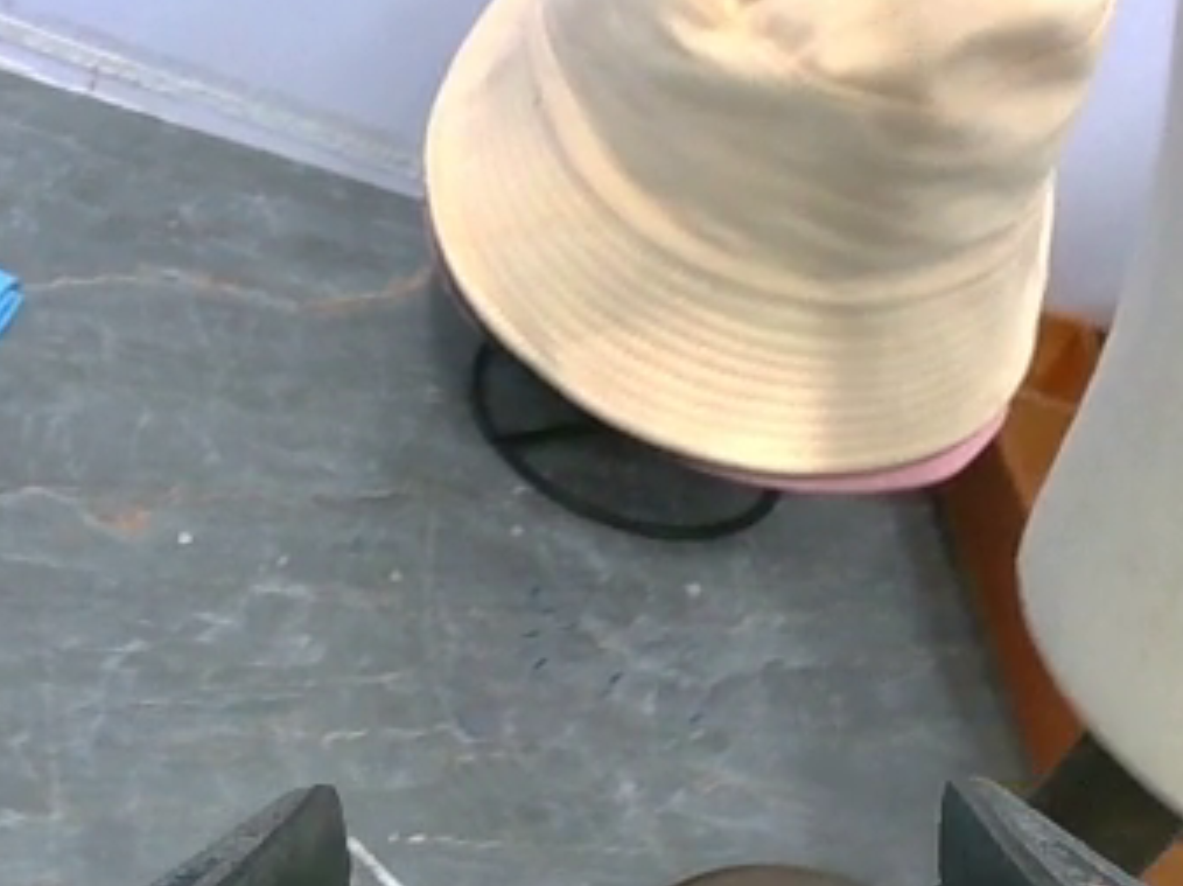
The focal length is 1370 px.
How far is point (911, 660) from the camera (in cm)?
55.4
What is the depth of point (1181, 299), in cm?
20.0
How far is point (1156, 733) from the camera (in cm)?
22.4
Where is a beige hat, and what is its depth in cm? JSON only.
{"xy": [747, 131], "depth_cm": 41.2}
